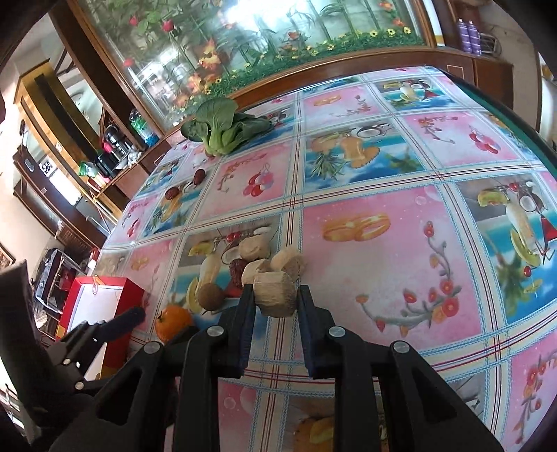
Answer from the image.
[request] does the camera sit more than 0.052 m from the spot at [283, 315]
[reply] Yep.
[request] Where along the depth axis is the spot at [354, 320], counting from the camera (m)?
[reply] About 0.118 m.
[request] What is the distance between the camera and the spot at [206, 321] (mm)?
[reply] That's 163 mm.
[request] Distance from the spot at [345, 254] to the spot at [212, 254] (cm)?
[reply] About 13.0 cm, straight-line.
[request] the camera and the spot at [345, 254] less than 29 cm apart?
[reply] Yep.
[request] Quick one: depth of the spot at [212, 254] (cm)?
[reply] 21.0 cm, roughly.
